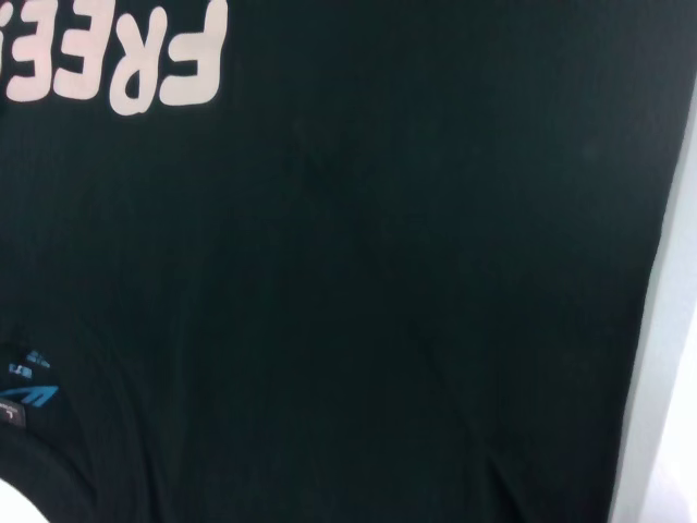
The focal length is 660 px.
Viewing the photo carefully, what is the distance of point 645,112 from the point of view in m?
0.203

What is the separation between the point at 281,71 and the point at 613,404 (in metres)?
0.180

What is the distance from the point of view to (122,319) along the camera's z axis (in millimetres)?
295

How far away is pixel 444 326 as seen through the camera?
224 mm

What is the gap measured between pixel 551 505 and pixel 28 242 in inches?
10.77

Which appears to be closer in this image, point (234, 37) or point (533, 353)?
point (533, 353)

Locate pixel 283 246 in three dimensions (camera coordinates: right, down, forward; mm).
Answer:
(-28, -6, 261)

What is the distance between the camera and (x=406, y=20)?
0.819 ft

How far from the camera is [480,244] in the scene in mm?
222

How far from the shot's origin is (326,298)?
0.248 meters

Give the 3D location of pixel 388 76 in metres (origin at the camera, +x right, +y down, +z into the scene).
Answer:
(0.012, -0.070, 0.249)

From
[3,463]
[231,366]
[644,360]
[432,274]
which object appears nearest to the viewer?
[644,360]

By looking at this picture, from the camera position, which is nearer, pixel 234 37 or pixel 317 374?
pixel 317 374

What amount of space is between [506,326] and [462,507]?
5.9 cm

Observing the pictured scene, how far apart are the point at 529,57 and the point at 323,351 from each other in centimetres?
12.6

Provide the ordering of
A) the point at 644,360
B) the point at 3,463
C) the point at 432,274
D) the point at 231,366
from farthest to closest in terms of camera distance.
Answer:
the point at 3,463, the point at 231,366, the point at 432,274, the point at 644,360

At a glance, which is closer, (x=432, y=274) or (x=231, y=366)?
(x=432, y=274)

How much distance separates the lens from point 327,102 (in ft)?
0.858

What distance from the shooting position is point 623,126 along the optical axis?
20.6cm

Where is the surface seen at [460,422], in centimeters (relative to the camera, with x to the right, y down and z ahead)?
(3.4, 5.2, 21.6)

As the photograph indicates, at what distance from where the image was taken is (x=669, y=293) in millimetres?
192

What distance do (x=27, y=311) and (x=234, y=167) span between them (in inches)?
5.28

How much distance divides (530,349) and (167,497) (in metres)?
0.158
